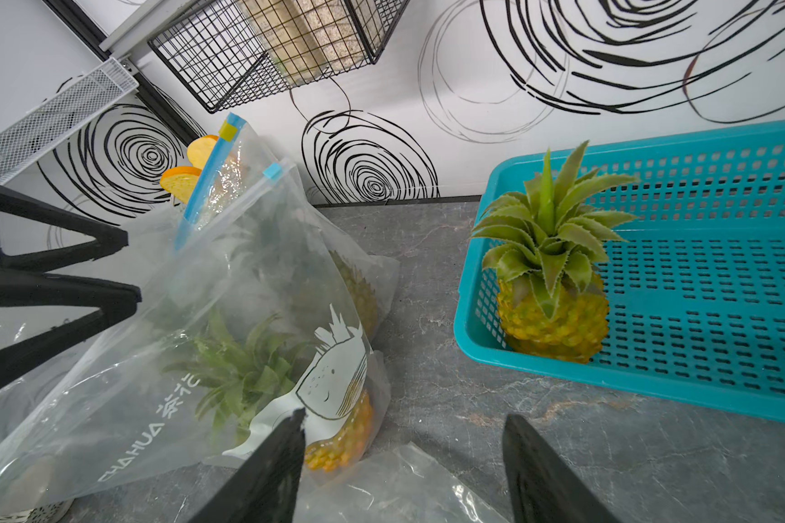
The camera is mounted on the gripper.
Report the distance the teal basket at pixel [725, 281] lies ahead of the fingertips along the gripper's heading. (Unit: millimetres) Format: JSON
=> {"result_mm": 212}
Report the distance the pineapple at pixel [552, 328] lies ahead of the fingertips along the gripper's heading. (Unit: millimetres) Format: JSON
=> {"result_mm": 147}
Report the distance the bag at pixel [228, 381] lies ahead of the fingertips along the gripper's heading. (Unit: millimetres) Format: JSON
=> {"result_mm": 111}
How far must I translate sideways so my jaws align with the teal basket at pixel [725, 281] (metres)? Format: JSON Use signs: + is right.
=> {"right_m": 0.334}
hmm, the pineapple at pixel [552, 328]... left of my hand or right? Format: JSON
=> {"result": "right"}
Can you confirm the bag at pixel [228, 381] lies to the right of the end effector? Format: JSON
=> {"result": false}
